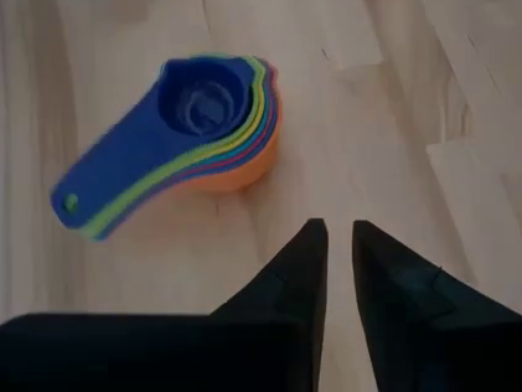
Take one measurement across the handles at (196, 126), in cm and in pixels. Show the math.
Physical size ≈ 12.9 cm
Endpoints: (63, 176), (278, 97)
Size in pixels = sqrt((278 - 63)^2 + (176 - 97)^2) = 229 px
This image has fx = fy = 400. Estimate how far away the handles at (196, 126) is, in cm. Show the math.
Distance = focal length * physical size / size in pixels = 400 * 12.9 / 229 = 22.5 cm
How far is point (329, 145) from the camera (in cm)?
29.8
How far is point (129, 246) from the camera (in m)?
0.269
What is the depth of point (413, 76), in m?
0.320
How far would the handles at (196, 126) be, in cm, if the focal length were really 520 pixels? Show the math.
Distance = focal length * physical size / size in pixels = 520 * 12.9 / 229 = 29.3 cm
